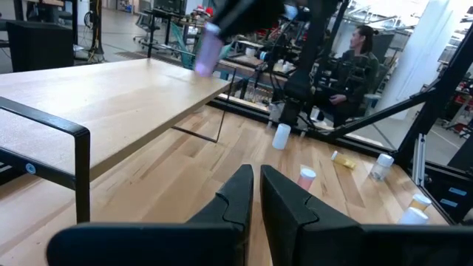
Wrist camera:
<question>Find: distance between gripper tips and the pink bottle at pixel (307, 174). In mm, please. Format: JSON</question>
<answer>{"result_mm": 321}</answer>
